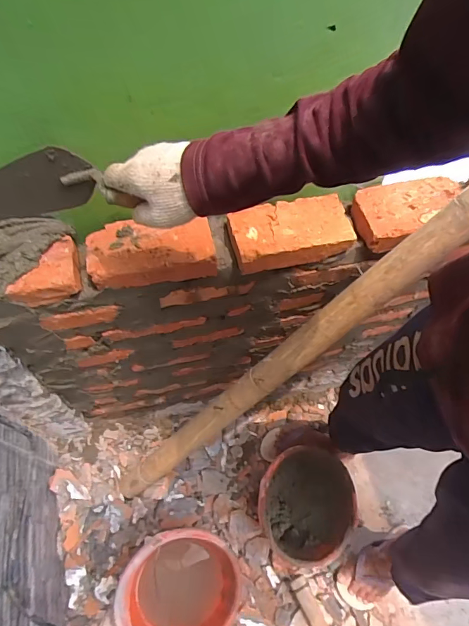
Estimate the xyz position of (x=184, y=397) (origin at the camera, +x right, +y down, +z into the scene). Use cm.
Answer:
(-13.3, 22.3, 105.0)

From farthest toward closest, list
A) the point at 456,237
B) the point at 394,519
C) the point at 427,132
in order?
the point at 394,519 > the point at 456,237 > the point at 427,132

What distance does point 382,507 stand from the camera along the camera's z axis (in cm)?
106.9

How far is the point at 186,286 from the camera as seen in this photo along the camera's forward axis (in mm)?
641

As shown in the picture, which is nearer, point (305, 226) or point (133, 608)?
point (305, 226)

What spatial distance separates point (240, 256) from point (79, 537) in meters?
0.79

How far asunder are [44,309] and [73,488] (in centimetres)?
57.8

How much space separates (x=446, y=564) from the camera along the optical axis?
543 mm

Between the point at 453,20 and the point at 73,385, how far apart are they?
32.49 inches

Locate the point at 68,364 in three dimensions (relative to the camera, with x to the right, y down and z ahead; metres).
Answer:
(-0.317, 0.099, 0.758)

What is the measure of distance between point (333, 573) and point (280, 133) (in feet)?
3.37

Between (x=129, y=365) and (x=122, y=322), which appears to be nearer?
(x=122, y=322)

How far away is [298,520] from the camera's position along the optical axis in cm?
98.6

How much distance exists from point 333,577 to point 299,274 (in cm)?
77.7

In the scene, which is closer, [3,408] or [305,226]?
[305,226]

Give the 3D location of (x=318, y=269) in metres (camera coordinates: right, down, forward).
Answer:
(0.143, -0.074, 0.674)

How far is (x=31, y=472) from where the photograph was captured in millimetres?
860

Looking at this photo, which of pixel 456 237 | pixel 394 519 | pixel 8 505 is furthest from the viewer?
pixel 394 519

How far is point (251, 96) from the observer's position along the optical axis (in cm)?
49.0

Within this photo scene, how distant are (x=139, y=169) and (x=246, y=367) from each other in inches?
25.04

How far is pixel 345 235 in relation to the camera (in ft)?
2.04

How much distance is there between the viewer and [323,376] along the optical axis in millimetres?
1159

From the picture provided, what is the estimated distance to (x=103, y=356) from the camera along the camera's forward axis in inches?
29.96
